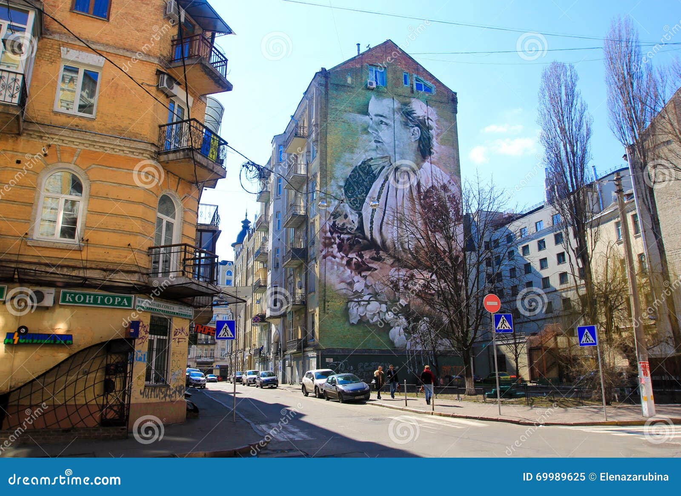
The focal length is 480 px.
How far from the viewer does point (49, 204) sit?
1312 cm

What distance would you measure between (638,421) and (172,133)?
16.7m

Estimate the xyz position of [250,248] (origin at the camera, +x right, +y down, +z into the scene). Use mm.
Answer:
(-14442, 0, 77625)

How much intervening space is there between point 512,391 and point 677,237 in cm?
1778

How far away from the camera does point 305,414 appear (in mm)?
17531

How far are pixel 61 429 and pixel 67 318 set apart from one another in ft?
8.86

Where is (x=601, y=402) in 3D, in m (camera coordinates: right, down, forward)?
(10.32, 6.12, 19.16)

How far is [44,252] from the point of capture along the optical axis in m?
12.6

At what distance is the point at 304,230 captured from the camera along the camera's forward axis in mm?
43281

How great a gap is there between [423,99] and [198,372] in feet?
111

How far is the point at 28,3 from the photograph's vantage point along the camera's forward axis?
42.0 ft

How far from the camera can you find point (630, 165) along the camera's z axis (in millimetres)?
24203

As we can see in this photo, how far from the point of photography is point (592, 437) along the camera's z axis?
11141mm

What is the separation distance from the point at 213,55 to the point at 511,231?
50482 mm

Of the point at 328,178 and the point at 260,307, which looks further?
the point at 260,307

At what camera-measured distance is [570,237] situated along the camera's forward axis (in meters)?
25.7

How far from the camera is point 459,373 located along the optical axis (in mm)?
33906

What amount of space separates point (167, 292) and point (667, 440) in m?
13.1

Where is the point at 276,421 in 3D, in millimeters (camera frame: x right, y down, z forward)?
(-2084, 5636, 15742)

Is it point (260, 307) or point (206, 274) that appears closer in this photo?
point (206, 274)
